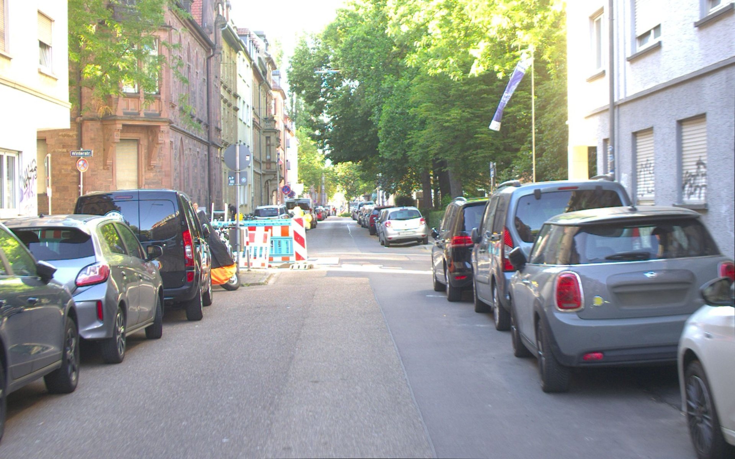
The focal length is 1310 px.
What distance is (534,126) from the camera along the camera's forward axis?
56.1m

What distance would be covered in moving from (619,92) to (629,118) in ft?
3.94

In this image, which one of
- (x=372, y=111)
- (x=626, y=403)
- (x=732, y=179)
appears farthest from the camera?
(x=372, y=111)

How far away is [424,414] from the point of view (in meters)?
9.54

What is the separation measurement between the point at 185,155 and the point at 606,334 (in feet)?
141

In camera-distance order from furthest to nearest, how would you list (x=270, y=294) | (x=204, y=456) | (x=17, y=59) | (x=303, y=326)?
(x=17, y=59), (x=270, y=294), (x=303, y=326), (x=204, y=456)

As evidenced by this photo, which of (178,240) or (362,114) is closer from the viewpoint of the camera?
(178,240)

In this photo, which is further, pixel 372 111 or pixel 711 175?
pixel 372 111

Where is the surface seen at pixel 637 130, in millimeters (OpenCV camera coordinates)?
(5209, -1795, 25069)

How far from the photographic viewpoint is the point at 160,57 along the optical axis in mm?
40043

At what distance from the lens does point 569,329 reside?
33.3 ft

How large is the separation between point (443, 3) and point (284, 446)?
36.6m

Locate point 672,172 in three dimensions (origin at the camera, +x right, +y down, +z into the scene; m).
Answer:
(5.24, -0.89, 22.35)

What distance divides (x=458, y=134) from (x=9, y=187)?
34.4 metres

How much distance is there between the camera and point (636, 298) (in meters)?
10.0

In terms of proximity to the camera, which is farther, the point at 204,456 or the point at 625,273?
the point at 625,273

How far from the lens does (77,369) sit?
10665 mm

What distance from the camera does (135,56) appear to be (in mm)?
40141

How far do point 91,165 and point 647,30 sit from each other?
21.4 m

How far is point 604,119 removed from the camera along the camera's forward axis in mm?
28538

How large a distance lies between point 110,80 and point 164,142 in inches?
348

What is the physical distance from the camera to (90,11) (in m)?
38.6

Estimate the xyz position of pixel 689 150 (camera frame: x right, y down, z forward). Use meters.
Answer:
(5.25, -1.21, 21.23)
